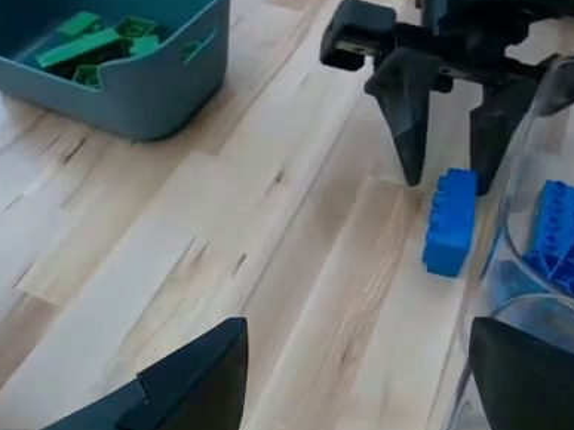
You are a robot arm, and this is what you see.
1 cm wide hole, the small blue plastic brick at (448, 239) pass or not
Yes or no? no
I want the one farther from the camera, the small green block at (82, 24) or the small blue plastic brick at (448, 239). small green block
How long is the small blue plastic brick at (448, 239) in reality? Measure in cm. 7.2
